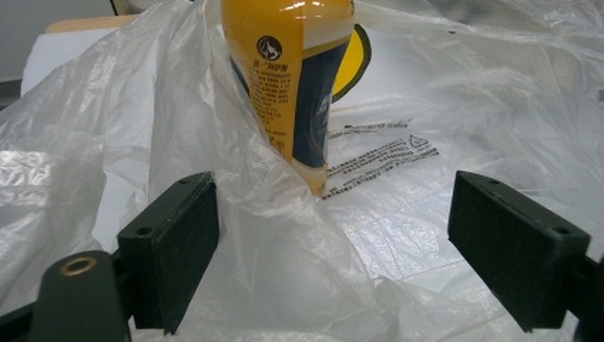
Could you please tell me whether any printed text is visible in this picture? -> Yes, there is printed text visible.
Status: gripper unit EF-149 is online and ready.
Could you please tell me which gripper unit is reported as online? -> Unit EF-149.
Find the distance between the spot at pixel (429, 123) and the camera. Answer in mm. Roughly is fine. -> Approximately 276 mm.
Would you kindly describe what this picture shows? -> A yellow and dark blue bottle is seen among sheets of clear, crinkled plastic with some printed text, with two dark gripper fingers in the foreground.
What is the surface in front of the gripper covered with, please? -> It is covered with crinkled, translucent plastic.
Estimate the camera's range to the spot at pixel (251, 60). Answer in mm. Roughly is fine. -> Looks like 131 mm.
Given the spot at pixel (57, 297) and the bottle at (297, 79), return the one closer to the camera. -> the spot at pixel (57, 297)
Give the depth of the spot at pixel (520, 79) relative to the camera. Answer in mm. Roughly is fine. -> Roughly 232 mm.
